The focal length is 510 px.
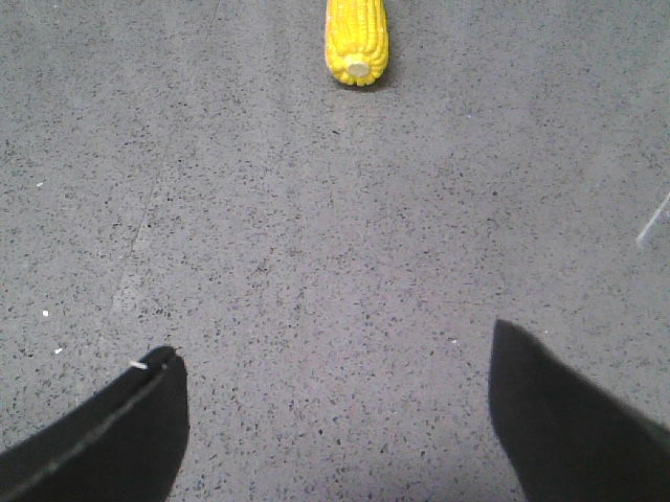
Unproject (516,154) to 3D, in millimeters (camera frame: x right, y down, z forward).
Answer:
(137, -63, 383)

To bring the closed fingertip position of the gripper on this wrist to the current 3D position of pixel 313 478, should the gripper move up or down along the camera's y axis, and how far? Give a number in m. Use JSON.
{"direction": "down", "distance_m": 0.083}

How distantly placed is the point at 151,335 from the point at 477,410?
18.3 cm

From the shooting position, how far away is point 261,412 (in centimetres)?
26.8

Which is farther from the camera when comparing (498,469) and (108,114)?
(108,114)

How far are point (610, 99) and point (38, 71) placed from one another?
473 millimetres

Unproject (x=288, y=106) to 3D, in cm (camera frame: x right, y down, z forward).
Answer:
(-3.5, -10.6, 41.4)

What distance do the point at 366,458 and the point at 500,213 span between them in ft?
0.602

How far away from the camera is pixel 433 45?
46.5 cm

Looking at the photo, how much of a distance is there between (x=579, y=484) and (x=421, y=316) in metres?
0.221

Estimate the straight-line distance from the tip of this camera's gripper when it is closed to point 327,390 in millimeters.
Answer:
166

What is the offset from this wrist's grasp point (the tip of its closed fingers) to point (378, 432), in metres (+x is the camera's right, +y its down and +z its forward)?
(0.021, 0.066, 0.146)

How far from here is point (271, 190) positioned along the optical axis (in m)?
0.360

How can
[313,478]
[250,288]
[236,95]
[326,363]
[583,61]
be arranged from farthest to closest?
1. [583,61]
2. [236,95]
3. [250,288]
4. [326,363]
5. [313,478]

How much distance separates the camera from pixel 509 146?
0.387 metres

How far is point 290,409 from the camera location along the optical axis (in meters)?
0.269

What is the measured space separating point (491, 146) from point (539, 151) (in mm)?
35

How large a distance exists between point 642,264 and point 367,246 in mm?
171

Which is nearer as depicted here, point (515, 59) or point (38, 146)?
point (38, 146)

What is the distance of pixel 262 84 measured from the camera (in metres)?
0.431

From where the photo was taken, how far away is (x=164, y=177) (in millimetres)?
366

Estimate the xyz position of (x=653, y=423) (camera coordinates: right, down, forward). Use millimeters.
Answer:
(49, 28, 79)

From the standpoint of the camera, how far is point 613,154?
38.4cm

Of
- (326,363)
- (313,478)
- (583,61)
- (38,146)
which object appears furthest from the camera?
(583,61)

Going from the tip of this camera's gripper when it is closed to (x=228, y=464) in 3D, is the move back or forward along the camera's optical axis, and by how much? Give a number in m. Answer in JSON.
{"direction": "forward", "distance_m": 0.137}

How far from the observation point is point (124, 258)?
32.4 cm

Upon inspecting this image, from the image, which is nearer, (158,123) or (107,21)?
(158,123)
